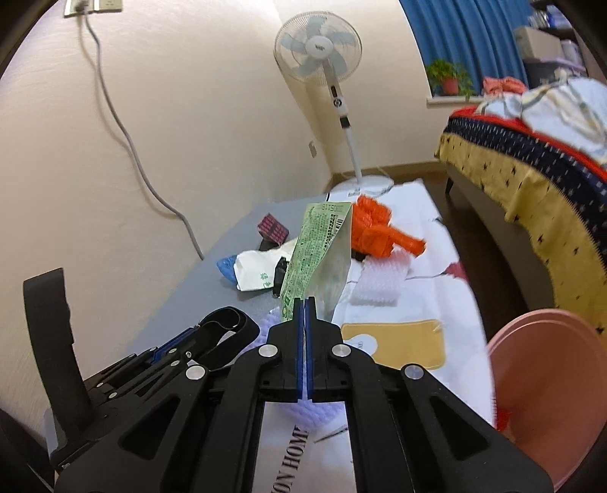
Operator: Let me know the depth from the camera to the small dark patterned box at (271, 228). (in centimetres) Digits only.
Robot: 42.9
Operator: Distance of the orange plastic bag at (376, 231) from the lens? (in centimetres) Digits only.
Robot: 29.2
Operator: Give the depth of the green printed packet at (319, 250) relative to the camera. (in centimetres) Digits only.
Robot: 14.3
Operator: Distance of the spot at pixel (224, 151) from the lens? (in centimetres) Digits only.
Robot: 56.5
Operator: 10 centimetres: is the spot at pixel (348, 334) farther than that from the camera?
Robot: yes
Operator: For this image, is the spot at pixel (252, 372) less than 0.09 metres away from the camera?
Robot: yes
